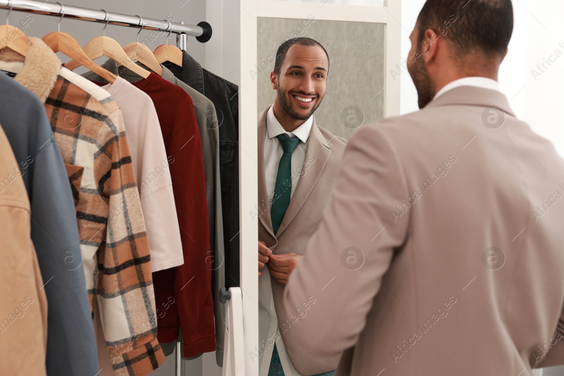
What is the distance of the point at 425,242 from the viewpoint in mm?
607

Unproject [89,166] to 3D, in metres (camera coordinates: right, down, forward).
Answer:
(-0.43, -0.05, 0.93)

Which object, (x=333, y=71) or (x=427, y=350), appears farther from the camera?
(x=333, y=71)

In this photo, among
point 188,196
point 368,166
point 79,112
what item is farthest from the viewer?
point 188,196

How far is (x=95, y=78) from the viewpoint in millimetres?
1196

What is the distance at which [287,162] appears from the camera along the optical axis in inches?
38.9

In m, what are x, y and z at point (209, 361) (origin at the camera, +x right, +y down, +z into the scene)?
(-0.28, 0.68, 1.65)

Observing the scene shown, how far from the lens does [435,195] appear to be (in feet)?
1.96

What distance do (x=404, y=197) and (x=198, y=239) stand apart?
2.19 ft

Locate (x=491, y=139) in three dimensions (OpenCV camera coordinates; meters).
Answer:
(0.31, -0.07, 0.62)

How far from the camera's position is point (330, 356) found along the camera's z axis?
65 centimetres

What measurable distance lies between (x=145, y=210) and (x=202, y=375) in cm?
118

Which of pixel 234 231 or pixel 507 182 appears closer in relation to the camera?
pixel 507 182

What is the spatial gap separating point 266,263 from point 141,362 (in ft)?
1.19

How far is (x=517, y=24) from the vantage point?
3.45 ft

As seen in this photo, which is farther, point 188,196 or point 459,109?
point 188,196

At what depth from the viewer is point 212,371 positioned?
1.63 metres

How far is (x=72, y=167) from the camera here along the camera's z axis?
92 cm

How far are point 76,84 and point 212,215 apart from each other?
18.6 inches

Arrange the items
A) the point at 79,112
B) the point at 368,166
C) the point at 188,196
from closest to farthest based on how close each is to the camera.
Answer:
the point at 368,166
the point at 79,112
the point at 188,196

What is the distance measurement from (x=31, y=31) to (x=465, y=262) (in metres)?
1.78

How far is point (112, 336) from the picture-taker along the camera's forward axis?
934mm

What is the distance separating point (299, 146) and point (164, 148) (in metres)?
0.34
